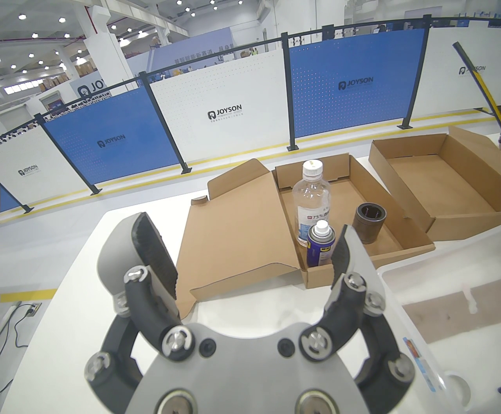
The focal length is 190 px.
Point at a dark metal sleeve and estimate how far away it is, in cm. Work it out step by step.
Location: (369, 220)
Opposite edges: (354, 217), (380, 228)
Apparent size = sqrt((380 - 354)**2 + (228 - 217)**2) = 28 px
Actual size ~ 4.9 cm
Distance = focal length * actual size / apparent size = 190 * 4.9 / 28 = 33.3 cm
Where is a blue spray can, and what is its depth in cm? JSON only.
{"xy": [319, 244], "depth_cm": 29.7}
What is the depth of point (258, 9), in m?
1.975
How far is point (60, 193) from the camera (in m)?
2.759
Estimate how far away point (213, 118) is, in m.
2.186
